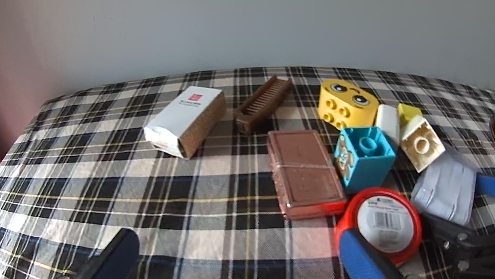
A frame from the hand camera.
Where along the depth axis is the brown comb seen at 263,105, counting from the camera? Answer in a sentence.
From the lens, the brown comb seen at 263,105 is about 22.9 centimetres away.
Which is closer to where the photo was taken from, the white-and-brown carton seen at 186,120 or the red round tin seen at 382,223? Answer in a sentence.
Of the white-and-brown carton seen at 186,120 and the red round tin seen at 382,223, the camera is closer to the red round tin.
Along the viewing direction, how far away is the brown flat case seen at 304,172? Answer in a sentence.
From where the picture was taken, the brown flat case seen at 304,172 is about 15.9 centimetres away.
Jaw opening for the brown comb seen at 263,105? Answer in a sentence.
The real width of the brown comb seen at 263,105 is roughly 3.0 centimetres.
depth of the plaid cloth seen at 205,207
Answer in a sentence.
The depth of the plaid cloth seen at 205,207 is 16.8 centimetres.
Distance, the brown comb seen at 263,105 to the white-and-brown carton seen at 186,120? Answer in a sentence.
The distance of the brown comb seen at 263,105 from the white-and-brown carton seen at 186,120 is about 7.7 centimetres.
